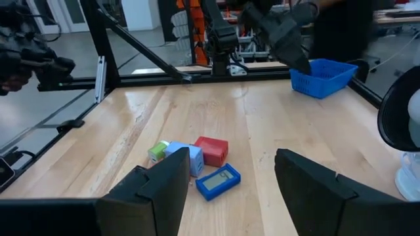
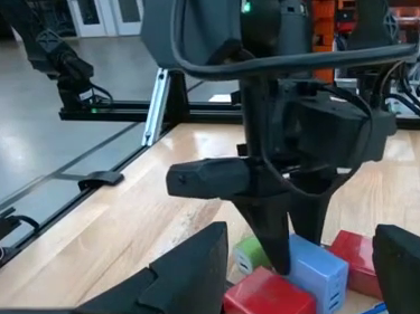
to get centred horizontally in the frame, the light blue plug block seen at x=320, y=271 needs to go left.
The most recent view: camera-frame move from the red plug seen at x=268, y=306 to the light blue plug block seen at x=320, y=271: 3.9 centimetres right, 2.5 centimetres up and 0.5 centimetres forward
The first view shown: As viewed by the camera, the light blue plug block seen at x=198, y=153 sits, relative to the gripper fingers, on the left.
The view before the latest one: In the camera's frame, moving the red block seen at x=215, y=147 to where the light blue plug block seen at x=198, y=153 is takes 2.7 centimetres left, 0.5 centimetres down and 3.8 centimetres back.
